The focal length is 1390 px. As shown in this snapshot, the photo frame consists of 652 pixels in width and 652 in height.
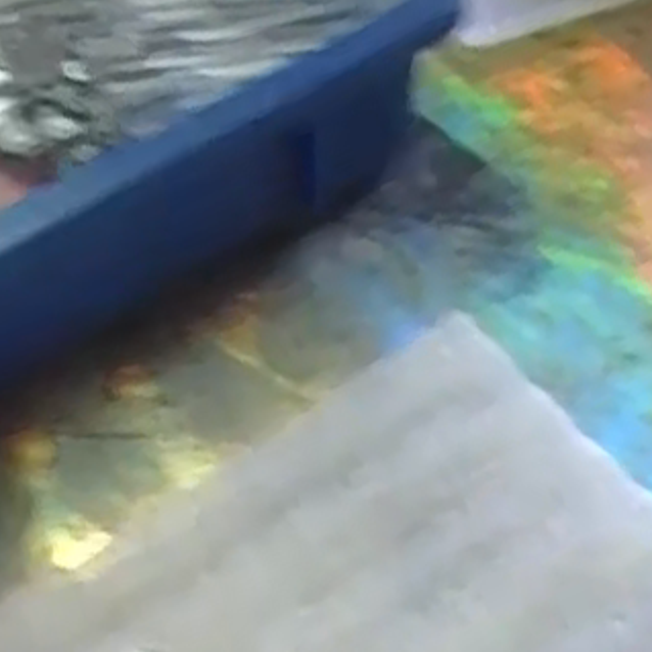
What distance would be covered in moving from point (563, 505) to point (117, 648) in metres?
0.130

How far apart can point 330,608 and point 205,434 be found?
73mm

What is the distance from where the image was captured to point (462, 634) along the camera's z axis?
1.235ft

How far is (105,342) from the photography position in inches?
17.37

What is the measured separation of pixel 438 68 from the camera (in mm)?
535

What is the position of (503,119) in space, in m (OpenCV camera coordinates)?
(0.067, -0.078, 0.517)

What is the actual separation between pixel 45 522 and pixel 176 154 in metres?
0.115

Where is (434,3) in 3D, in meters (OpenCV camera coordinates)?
(0.034, -0.101, 0.428)

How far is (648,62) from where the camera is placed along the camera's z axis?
52.5 centimetres

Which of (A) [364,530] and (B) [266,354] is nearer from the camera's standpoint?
(A) [364,530]

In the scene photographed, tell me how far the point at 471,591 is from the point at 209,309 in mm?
130

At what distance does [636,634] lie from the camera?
372 millimetres

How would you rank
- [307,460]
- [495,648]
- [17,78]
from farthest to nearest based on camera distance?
[17,78], [307,460], [495,648]

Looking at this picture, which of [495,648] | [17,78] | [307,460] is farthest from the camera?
[17,78]

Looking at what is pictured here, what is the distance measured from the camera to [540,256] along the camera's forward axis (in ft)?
1.537

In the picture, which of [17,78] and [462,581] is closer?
[462,581]

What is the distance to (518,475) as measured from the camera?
408 millimetres

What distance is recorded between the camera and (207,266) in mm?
455

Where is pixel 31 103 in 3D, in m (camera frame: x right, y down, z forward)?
(-0.100, -0.076, 0.473)

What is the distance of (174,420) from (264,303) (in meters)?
0.052

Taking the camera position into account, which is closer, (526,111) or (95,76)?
(95,76)

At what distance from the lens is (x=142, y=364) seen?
44.3cm
